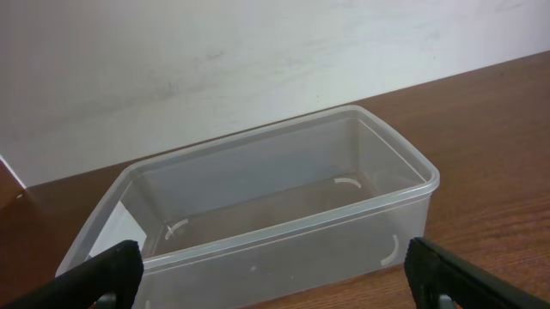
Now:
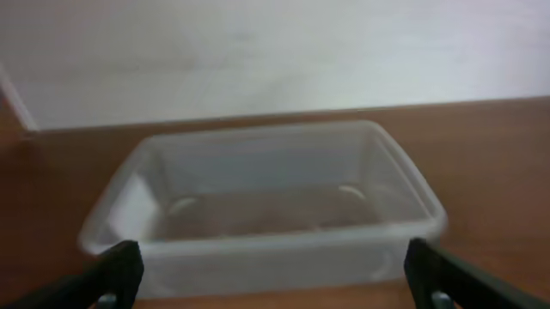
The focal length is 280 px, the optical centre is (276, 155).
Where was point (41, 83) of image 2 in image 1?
[24, 138]
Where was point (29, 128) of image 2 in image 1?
[19, 186]
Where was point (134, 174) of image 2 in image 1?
[119, 203]
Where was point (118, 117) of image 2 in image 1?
[105, 158]
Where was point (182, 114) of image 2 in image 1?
[169, 143]
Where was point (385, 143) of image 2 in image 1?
[368, 122]
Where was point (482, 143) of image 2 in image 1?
[472, 110]
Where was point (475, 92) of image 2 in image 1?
[455, 65]
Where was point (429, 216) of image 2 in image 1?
[424, 180]
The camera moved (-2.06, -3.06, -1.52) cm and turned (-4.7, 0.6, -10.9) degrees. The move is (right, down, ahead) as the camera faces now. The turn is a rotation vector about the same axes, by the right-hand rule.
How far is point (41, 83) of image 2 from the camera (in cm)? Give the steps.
Same point in image 1: (24, 138)
Lens distortion: small
Without the rotation = (24, 138) rotated by (4.7, -0.6, 10.9) degrees = (25, 66)
Disparity in y = 66 - 83 = -17 px
Pixels from centre = 66 - 155 = -89 px
Depth = (focal length * move down - pixels from centre * move ahead) / disparity = (280 * (-3.06) - (-89) * (-1.52)) / (-17) = (-856.8 - 135.28) / (-17) = -992.08 / (-17) = 58.4 cm
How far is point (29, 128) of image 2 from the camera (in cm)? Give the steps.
Same point in image 1: (19, 186)
Lens distortion: small
Without the rotation = (19, 186) rotated by (4.7, -0.6, 10.9) degrees = (14, 113)
Disparity in x = 14 - 29 = -15 px
Pixels from centre = 14 - 276 = -262 px
Depth = (focal length * move right - pixels from centre * move ahead) / disparity = (280 * (-2.06) - (-262) * (-1.52)) / (-15) = (-576.8 - 398.24) / (-15) = -975.04 / (-15) = 65.0 cm
